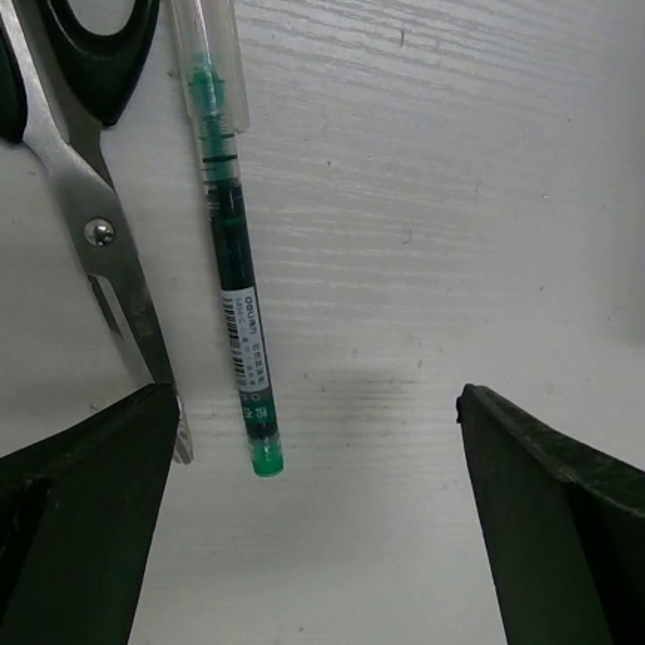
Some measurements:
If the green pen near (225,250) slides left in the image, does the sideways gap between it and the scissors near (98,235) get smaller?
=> Yes
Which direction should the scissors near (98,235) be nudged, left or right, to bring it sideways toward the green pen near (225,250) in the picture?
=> Right
